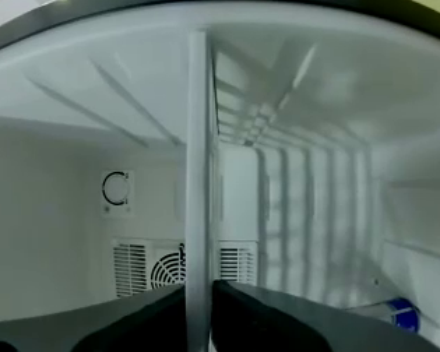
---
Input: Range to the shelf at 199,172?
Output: Depth: 8.9 cm.
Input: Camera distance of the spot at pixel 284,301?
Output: 7.9 cm from the camera.
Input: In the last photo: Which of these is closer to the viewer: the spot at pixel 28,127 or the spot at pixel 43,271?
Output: The spot at pixel 28,127.
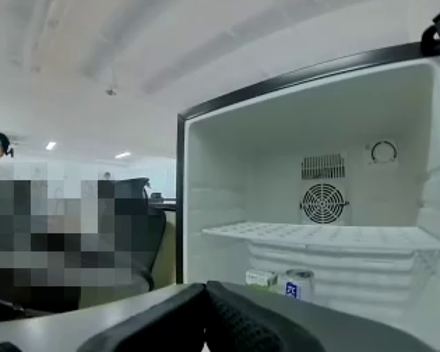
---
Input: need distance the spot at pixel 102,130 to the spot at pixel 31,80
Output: They're about 187.3 cm apart.
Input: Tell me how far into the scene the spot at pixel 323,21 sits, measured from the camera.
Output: Looks like 238.2 cm.
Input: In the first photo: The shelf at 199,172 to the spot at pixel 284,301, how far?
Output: 6.6 cm
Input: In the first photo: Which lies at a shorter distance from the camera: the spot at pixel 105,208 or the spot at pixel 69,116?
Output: Going with the spot at pixel 69,116.
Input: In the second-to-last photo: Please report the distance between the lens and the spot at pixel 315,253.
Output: 25.7 cm or so.
